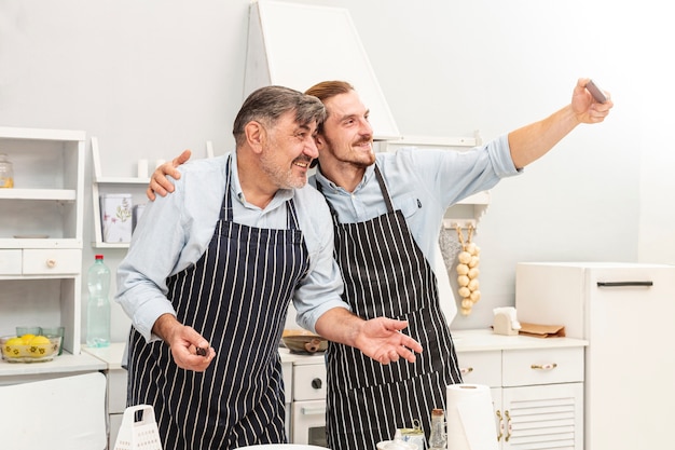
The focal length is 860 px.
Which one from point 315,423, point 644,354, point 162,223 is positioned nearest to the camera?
point 162,223

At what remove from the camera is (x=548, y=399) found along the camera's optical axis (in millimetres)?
3586

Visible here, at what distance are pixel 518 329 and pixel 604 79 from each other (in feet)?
4.78

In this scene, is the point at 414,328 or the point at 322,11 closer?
the point at 414,328

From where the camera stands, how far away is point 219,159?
7.22 ft

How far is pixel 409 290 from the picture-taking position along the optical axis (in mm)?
2346

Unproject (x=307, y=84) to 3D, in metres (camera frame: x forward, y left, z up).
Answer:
(3.34, 0.12, 0.54)

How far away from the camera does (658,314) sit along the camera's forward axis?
380 centimetres

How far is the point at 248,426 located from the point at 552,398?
6.10ft

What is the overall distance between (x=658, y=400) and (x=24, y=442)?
281 cm

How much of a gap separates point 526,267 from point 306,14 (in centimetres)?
158

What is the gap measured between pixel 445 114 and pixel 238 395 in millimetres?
2345

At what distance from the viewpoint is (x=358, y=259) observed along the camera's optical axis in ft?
7.70

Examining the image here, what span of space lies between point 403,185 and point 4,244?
1.48 metres

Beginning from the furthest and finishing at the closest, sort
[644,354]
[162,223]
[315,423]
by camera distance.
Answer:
1. [644,354]
2. [315,423]
3. [162,223]

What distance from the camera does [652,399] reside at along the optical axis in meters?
3.79

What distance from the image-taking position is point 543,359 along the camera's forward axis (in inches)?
141

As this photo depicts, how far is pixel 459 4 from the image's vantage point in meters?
4.14

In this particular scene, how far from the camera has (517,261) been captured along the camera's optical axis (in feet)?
14.0

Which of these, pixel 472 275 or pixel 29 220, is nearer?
pixel 29 220

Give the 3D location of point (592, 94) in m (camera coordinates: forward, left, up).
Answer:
(2.05, -0.61, 0.31)

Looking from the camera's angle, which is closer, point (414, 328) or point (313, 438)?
point (414, 328)

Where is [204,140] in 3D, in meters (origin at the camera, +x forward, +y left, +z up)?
(3.61, 0.56, 0.35)
